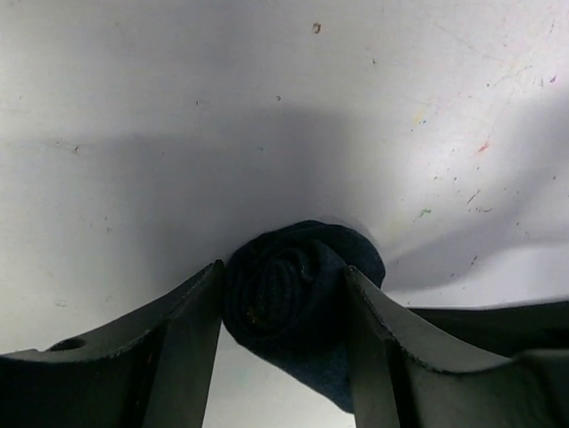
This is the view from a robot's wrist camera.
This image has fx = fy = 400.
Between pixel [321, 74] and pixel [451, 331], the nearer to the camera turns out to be pixel [321, 74].
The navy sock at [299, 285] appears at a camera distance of 14 cm.
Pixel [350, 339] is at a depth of 12 cm.
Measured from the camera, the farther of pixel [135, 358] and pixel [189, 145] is pixel [189, 145].
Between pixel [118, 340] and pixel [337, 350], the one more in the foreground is pixel [118, 340].
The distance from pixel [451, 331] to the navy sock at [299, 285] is 7 cm.
